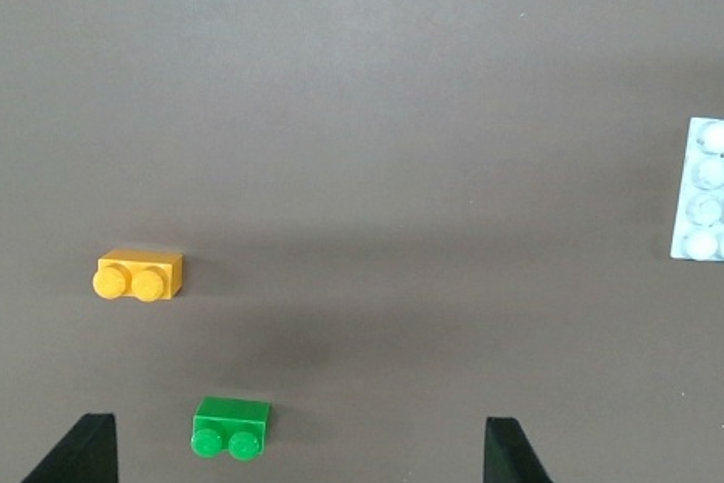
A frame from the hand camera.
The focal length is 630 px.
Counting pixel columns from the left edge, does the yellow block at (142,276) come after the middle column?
No.

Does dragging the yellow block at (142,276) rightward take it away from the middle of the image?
No.

